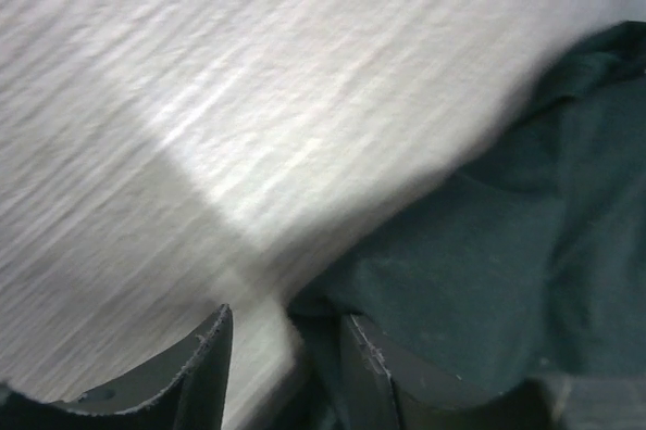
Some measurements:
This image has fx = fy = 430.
For the fingertips to be even with the cloth at (507, 277), the arm must advance 0.026 m.
The left/right displacement of the cloth at (507, 277) relative to the tool tip is 0.090 m right.
